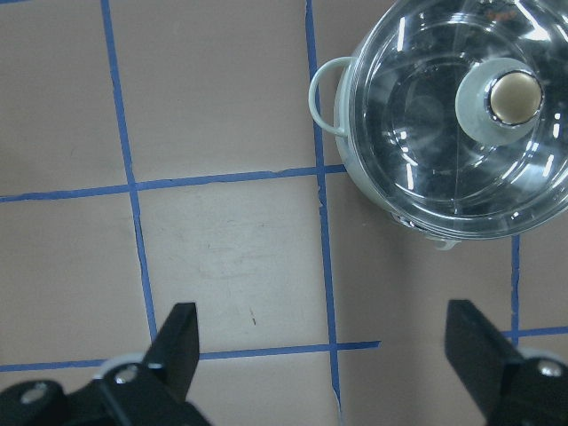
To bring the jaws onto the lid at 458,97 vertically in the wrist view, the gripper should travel 9 cm up.
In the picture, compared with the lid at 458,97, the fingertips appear lower.
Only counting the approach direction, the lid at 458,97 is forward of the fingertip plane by 21 cm.
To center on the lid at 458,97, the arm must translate right.
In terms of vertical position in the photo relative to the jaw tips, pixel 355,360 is further down.
